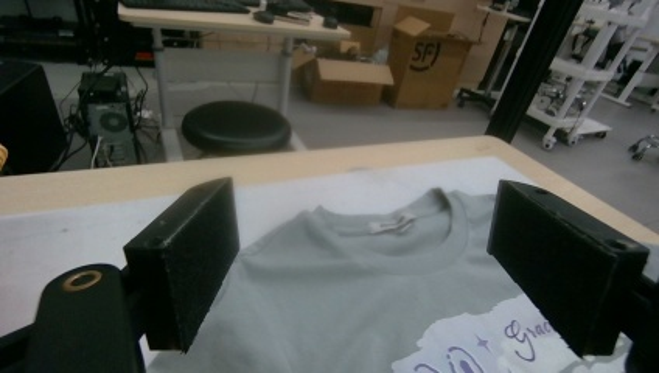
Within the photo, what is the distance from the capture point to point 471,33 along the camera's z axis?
9.036 ft

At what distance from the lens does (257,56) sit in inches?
64.93

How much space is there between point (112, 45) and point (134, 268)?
2.792m

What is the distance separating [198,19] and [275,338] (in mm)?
1169

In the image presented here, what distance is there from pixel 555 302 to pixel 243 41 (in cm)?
219.8

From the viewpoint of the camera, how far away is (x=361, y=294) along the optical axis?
0.267m

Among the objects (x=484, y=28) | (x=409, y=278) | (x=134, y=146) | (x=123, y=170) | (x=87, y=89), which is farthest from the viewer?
(x=484, y=28)

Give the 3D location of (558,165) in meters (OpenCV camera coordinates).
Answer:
(1.495, -0.140, 2.181)

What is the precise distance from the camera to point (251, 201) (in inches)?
13.33

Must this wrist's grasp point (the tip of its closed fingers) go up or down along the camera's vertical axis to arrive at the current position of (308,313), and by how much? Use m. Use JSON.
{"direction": "down", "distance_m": 0.085}

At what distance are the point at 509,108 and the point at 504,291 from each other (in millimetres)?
1151

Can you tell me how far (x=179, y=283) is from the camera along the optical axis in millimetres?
69

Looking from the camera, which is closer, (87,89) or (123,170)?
(123,170)

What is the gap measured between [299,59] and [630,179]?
2.325m

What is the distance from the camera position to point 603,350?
2.77 inches

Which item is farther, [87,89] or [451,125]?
[451,125]

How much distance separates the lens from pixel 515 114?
124.3 cm

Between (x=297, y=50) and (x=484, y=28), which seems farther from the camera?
(x=484, y=28)

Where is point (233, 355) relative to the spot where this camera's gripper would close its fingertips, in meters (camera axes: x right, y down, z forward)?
(-0.071, 0.100, 0.099)

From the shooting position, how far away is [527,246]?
87 mm

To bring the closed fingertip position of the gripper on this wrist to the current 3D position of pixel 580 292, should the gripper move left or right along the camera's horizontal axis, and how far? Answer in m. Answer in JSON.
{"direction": "right", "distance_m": 0.042}

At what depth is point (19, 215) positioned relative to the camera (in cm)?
27.5

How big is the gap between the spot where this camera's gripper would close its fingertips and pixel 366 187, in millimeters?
282

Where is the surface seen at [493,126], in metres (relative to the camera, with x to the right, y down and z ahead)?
(0.642, -0.236, 1.313)

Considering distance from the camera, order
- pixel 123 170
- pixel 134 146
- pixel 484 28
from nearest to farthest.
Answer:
pixel 123 170
pixel 134 146
pixel 484 28

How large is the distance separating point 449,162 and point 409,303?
0.898ft

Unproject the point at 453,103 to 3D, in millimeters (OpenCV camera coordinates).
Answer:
(1055, -714, 2869)
